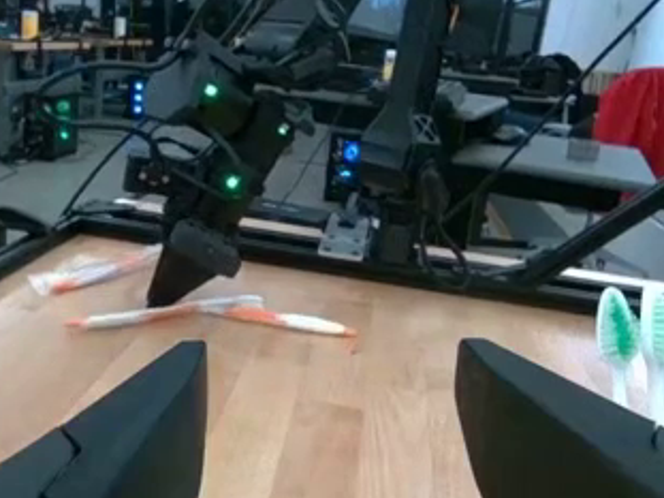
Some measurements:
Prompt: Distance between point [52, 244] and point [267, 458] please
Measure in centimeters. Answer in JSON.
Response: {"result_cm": 41.4}

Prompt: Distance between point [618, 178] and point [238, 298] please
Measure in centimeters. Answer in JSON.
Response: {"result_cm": 86.3}

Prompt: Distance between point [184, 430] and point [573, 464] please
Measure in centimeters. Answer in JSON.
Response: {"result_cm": 4.5}

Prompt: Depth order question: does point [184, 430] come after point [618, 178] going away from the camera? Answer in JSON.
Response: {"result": false}

